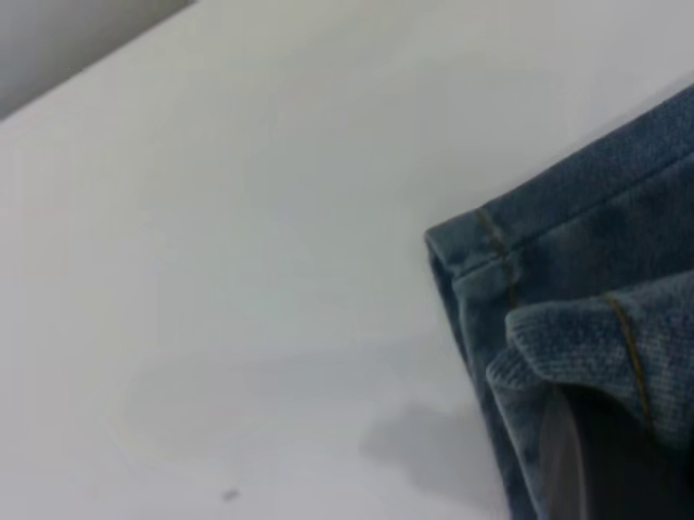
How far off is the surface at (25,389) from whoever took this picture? 20.0 cm
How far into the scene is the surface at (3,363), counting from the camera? 20.3 cm
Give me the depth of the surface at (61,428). 19.4 cm
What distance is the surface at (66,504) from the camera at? 18.9 cm
